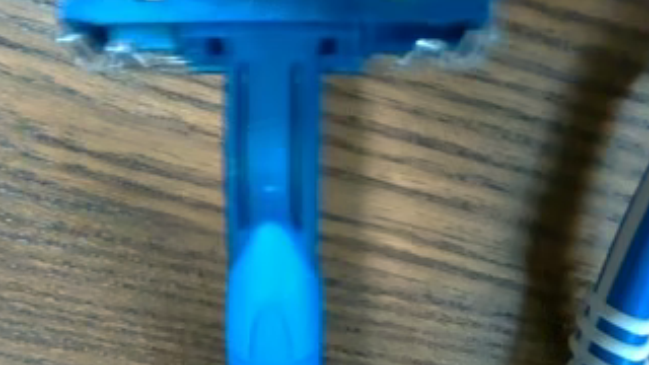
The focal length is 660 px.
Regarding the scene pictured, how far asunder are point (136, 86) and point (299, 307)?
3.2 centimetres

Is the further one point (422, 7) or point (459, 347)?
point (459, 347)

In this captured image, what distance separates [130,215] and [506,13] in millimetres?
50

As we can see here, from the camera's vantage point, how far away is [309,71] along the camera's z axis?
67 millimetres

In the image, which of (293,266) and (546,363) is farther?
(546,363)

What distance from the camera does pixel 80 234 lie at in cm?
8.3

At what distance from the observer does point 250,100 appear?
6.7cm

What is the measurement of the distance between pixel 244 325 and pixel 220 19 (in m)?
0.03

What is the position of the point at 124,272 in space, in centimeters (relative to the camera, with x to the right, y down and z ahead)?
(-2.6, 1.2, 8.5)

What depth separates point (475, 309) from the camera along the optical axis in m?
0.09

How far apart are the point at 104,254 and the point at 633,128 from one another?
0.217ft

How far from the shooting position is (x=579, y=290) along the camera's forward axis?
0.282 ft

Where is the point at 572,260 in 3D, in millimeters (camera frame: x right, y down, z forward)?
(31, 10, 84)

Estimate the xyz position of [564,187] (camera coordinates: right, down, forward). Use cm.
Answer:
(2.9, 0.1, 8.1)

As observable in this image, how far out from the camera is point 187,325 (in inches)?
3.45

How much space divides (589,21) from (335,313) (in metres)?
0.05

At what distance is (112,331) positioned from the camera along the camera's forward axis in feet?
0.29

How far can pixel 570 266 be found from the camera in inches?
3.33

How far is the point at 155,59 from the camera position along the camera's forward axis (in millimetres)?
74
